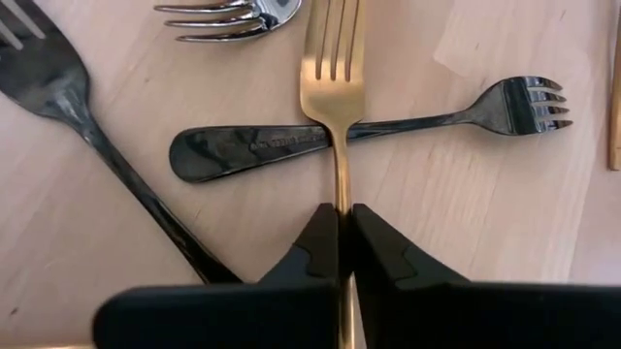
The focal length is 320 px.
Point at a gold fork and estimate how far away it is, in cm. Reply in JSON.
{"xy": [331, 74], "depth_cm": 9.8}
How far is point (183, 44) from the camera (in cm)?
9.5
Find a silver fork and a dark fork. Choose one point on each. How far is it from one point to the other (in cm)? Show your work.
Silver fork: pixel (248, 18), depth ≈ 9.5 cm
Dark fork: pixel (44, 76), depth ≈ 8.4 cm
Offset across the image ≈ 5.7 cm
Depth offset = 9.5 − 8.4 = 1.1 cm
Distance = √(offset across the image² + depth offset²) = √(5.7² + 1.1²) = 5.8 cm
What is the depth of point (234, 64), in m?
0.096
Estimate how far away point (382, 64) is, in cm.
10.6
